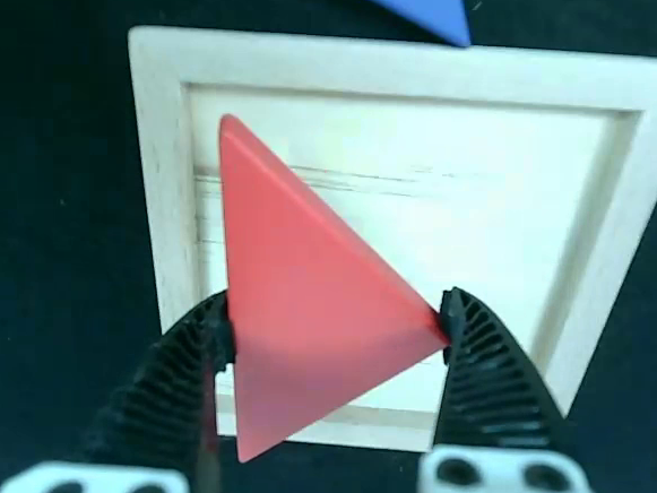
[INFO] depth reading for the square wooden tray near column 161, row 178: 0.135 m
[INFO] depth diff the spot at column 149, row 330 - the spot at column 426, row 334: 0.044 m
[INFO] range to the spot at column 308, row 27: 0.120 m
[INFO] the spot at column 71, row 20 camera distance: 0.121 m
